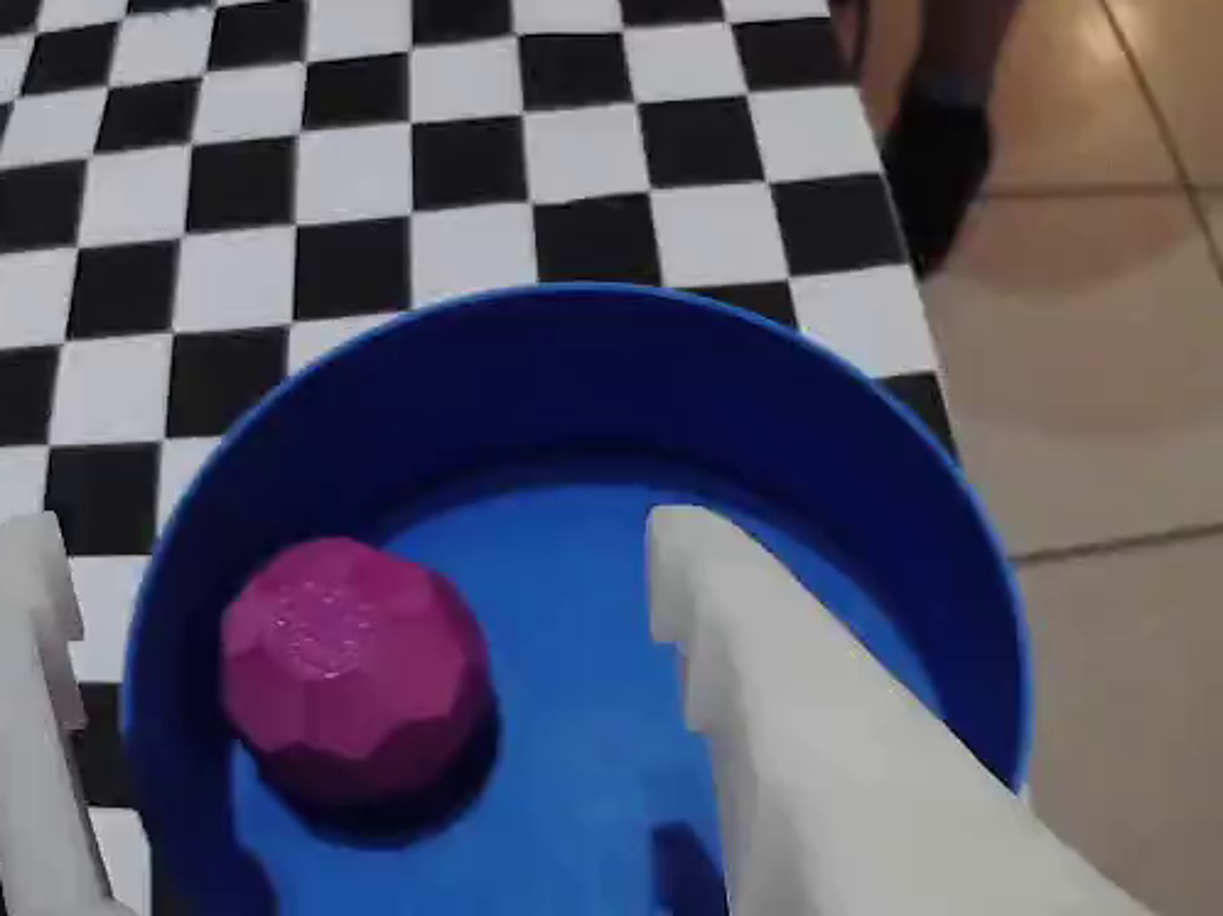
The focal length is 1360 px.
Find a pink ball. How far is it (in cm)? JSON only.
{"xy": [357, 661], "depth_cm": 15.4}
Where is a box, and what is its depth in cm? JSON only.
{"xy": [462, 381], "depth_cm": 17.8}
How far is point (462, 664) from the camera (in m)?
0.160
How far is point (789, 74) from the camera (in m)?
0.241
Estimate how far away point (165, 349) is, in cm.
21.4
